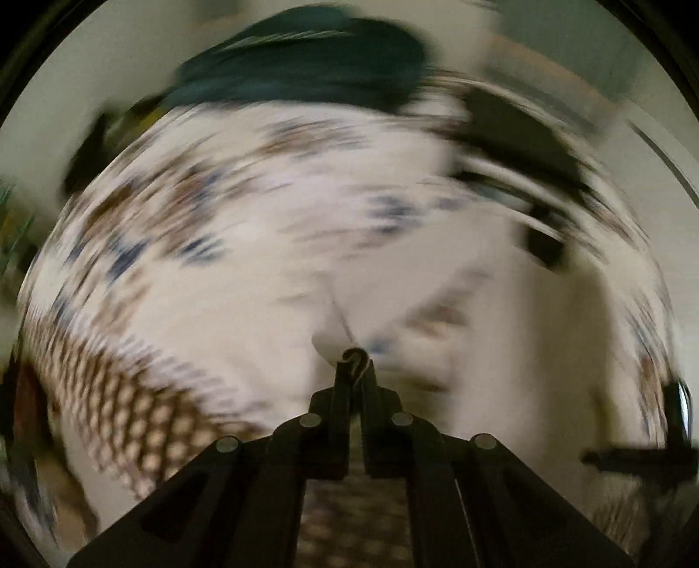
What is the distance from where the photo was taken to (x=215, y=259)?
0.930 ft

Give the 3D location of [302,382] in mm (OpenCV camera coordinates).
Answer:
(-42, 76, 224)

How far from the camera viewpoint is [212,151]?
0.398 meters

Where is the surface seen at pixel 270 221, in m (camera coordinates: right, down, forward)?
(-0.101, -0.093, 0.315)

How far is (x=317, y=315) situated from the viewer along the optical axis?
25.7cm

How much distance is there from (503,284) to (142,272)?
0.472 metres

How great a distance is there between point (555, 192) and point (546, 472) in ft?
1.449

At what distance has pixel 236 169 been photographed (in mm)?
367

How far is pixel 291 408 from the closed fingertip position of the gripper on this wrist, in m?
0.111

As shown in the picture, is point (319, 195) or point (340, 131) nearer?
point (319, 195)

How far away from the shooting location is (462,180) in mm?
411

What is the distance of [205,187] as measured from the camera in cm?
34.6

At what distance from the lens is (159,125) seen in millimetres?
495

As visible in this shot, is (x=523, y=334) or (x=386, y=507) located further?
(x=523, y=334)

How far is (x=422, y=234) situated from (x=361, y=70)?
1.512ft

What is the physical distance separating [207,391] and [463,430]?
23.5cm

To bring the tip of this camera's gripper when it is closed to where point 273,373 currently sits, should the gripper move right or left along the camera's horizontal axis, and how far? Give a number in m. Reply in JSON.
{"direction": "left", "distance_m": 0.069}

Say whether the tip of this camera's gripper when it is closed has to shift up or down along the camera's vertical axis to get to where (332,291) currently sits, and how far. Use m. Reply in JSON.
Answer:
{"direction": "up", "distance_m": 0.039}

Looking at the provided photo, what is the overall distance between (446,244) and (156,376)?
370mm

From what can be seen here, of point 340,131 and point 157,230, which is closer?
point 157,230

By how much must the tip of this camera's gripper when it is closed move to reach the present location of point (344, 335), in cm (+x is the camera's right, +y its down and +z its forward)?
(-0.5, 0.3, 12.0)

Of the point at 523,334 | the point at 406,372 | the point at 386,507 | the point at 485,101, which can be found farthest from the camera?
the point at 485,101

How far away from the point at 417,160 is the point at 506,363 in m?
0.361

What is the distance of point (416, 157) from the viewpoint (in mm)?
423

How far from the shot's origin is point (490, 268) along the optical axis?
320 mm

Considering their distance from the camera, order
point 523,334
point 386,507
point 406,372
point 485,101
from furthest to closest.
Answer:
point 485,101 > point 523,334 > point 406,372 > point 386,507

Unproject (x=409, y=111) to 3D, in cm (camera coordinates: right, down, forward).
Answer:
(14.4, -45.1, 53.0)
